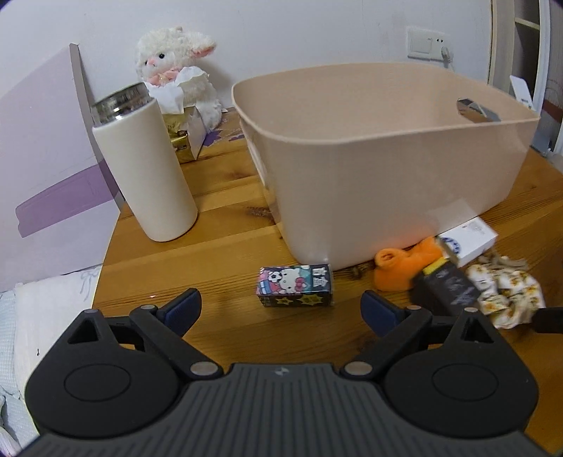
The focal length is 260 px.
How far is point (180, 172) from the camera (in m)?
0.24
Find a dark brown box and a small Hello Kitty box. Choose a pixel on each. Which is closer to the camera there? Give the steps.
Dark brown box: at (445, 292), depth: about 14.0 cm
Small Hello Kitty box: at (295, 285), depth: about 17.0 cm
Compare the depths: 14.0 < 17.0
Closer: dark brown box
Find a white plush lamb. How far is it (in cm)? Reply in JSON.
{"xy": [176, 66], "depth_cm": 36.5}
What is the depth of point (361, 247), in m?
0.18
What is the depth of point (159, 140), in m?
0.20
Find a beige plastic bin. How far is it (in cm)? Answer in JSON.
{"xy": [387, 147], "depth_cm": 11.8}
